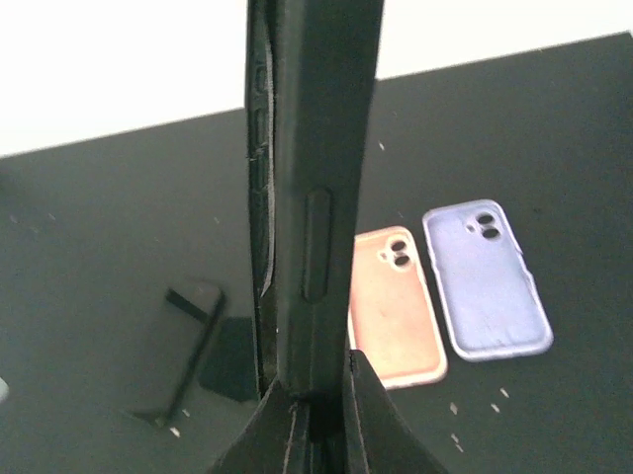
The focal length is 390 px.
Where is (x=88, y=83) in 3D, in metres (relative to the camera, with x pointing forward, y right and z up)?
(0.616, -0.360, 0.249)

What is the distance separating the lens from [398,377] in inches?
12.61

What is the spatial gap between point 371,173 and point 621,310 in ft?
0.895

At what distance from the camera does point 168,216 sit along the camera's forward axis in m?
0.521

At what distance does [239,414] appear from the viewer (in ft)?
1.130

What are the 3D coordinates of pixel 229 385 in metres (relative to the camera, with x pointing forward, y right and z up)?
(0.357, -0.076, -0.137)

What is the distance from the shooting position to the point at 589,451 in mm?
262

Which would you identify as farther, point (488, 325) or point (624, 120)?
point (624, 120)

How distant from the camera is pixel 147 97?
0.631 meters

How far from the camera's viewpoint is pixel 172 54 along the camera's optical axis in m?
0.562

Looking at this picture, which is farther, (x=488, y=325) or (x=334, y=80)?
(x=488, y=325)

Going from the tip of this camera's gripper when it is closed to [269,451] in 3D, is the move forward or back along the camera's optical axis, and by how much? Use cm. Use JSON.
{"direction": "back", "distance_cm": 4.2}

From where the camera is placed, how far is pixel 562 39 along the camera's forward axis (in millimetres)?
495

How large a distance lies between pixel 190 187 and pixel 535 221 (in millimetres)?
428

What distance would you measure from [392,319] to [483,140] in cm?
24.1

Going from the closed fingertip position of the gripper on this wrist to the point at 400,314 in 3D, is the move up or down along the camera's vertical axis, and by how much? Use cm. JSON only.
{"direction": "down", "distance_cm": 3.6}

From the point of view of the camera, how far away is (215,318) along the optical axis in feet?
1.340

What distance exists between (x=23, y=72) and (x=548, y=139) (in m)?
0.758

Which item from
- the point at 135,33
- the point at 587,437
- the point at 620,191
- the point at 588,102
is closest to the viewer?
the point at 587,437

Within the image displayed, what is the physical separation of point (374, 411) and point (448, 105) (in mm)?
498

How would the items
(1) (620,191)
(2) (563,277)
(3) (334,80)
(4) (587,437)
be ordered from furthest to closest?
1. (1) (620,191)
2. (2) (563,277)
3. (4) (587,437)
4. (3) (334,80)

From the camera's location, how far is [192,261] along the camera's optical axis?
0.464m

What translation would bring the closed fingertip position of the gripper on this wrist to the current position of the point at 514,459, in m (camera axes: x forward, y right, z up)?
(0.176, 0.140, -0.124)

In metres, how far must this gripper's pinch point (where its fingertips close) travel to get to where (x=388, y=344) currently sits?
0.259

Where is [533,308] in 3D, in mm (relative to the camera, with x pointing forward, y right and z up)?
(320, 184, -59)

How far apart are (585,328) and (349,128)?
1.130ft

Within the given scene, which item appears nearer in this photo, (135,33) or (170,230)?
(170,230)
